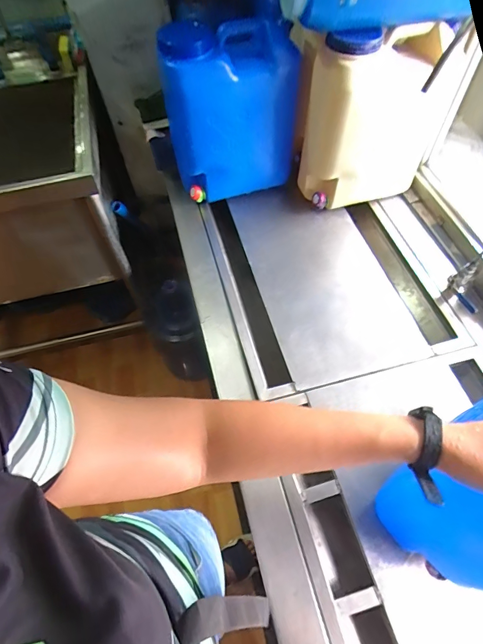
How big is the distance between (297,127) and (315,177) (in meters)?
0.142

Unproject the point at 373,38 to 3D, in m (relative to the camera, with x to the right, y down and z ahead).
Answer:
(0.266, -0.570, 0.740)

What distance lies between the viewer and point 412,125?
92.0 centimetres

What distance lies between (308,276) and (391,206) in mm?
342

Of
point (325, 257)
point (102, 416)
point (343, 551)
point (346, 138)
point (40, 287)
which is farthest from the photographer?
point (40, 287)

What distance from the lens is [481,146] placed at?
3.865ft

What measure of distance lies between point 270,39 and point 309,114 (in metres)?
0.190

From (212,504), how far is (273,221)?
3.095 feet

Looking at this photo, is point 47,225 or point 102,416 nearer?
point 102,416

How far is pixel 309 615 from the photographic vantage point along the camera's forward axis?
0.598 meters

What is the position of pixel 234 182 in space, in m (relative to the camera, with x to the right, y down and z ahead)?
(-0.020, -0.407, 1.075)

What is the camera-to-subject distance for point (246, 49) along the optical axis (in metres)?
0.816

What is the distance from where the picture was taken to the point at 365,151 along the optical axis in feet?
3.061

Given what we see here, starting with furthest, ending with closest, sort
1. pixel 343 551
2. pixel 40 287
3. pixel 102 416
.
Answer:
pixel 40 287 > pixel 343 551 > pixel 102 416

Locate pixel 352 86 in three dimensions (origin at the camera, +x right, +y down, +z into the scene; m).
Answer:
(0.242, -0.512, 0.802)

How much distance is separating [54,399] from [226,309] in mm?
713

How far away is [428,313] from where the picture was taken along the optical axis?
3.055 feet

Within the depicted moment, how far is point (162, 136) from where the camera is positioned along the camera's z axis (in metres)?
1.073

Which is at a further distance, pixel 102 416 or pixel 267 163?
pixel 267 163

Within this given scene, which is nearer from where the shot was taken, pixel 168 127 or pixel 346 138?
pixel 346 138

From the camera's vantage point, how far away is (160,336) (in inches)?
48.82

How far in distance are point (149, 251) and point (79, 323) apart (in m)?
0.414

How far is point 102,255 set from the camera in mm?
1072
